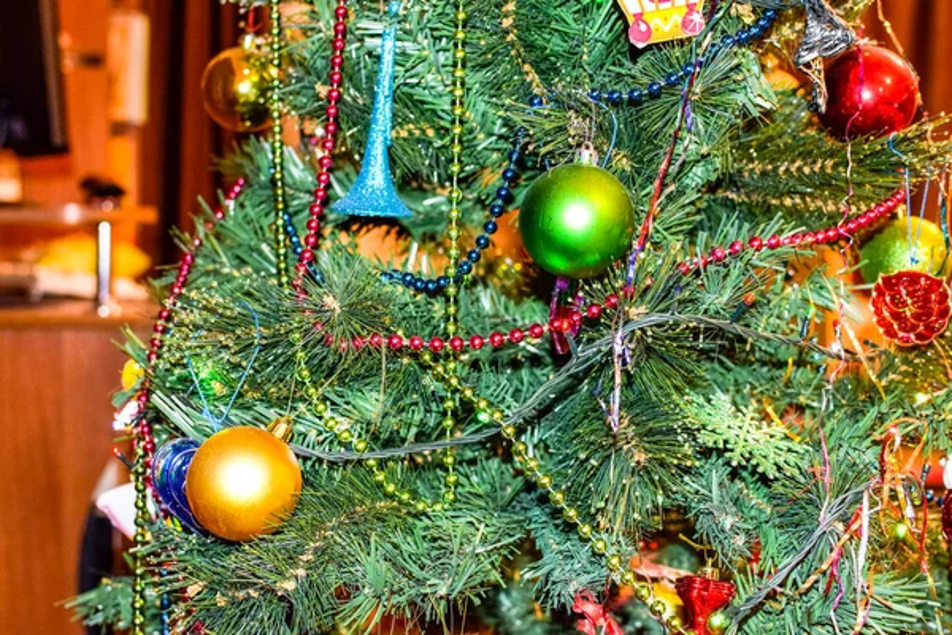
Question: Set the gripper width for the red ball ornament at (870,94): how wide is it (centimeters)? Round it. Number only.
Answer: 6

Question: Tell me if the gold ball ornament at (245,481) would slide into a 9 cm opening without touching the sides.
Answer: yes

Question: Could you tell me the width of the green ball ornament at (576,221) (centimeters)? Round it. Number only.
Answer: 6

